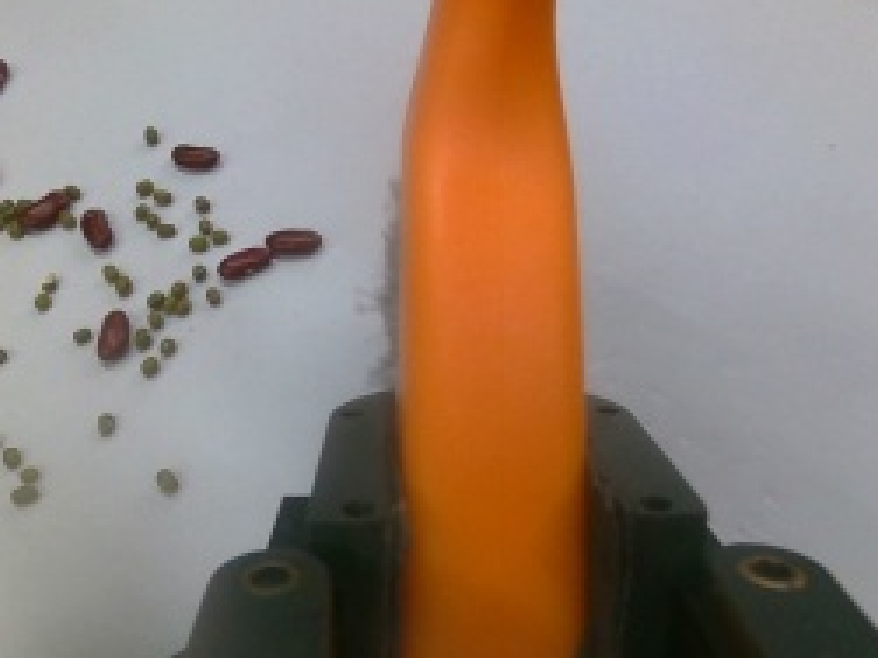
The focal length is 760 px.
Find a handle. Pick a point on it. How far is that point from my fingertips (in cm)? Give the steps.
Where the fingertips would meet: at (464, 452), depth ~ 11.2 cm
Handle: at (487, 201), depth ~ 9.2 cm
Forward = object depth - fingertip depth = 9.2 - 11.2 = -2.0 cm
Right of the fingertips ~ 0.1 cm
Down from the fingertips ~ -3.1 cm
Distance = sqrt(forward**2 + right**2 + down**2) = sqrt((-2.0)**2 + 0.1**2 + (-3.1)**2) = 3.7 cm
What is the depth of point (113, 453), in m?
0.19
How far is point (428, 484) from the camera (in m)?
0.08
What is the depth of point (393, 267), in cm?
21.7
